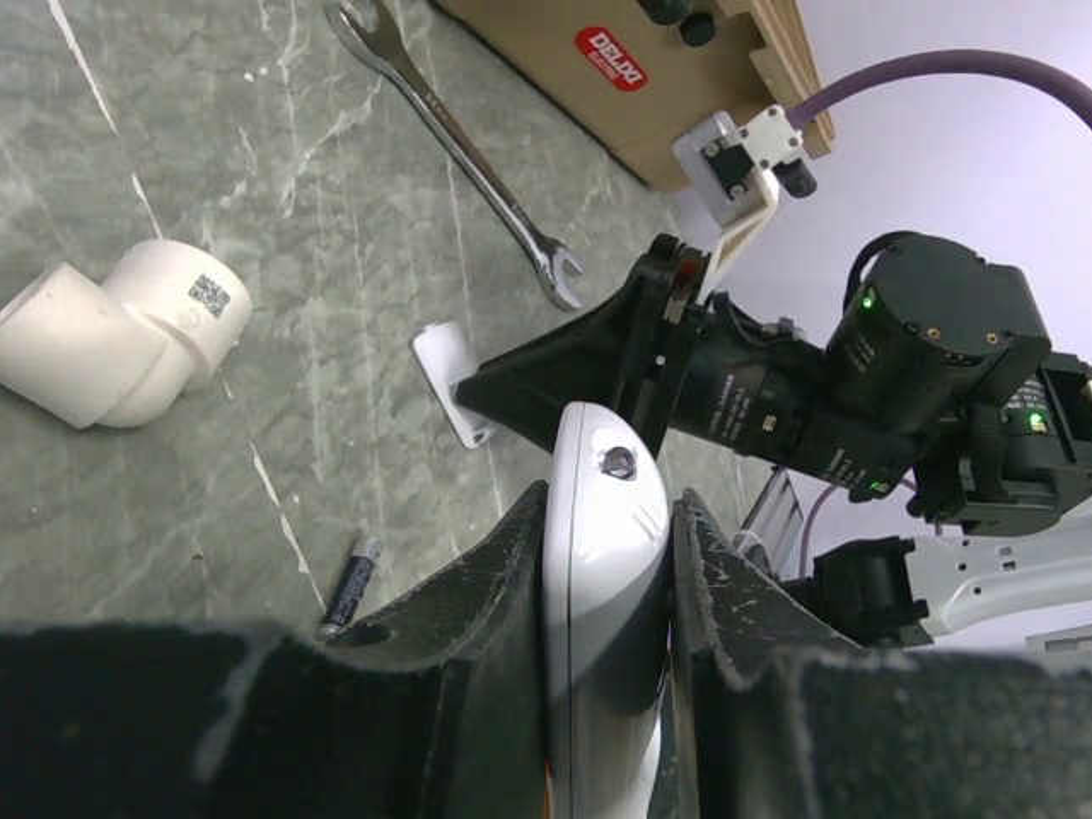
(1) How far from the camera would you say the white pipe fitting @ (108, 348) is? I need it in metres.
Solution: 0.190 m
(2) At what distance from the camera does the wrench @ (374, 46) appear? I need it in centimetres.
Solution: 37.6 cm
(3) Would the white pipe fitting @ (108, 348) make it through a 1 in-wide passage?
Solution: No
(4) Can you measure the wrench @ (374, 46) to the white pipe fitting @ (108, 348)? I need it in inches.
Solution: 10.0 in
